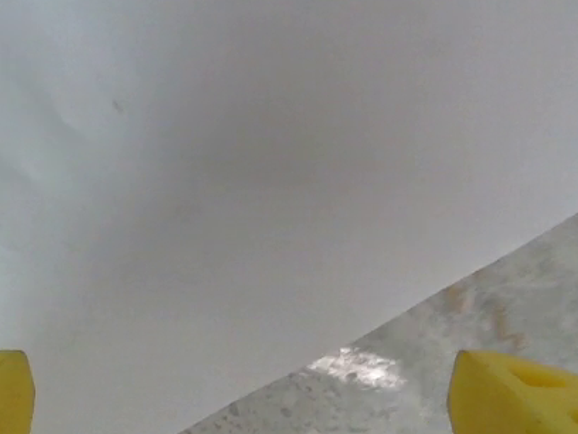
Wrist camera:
**Question:** vertical distance from gripper axis to the white sheet at pixel (x=160, y=108) (end-effector frame)?
**Answer:** up: 33 mm

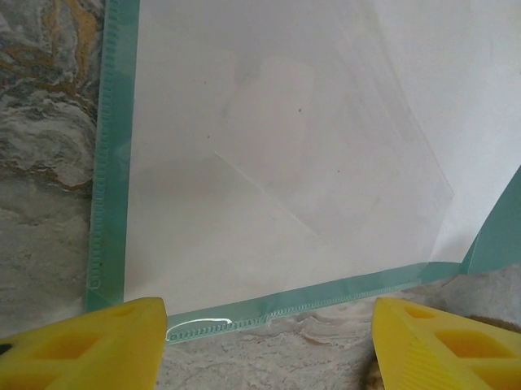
**Question:** vertical distance from gripper axis to the thin teal-green card folder at pixel (x=281, y=176) (end-effector frame)?
**Answer:** up: 23 mm

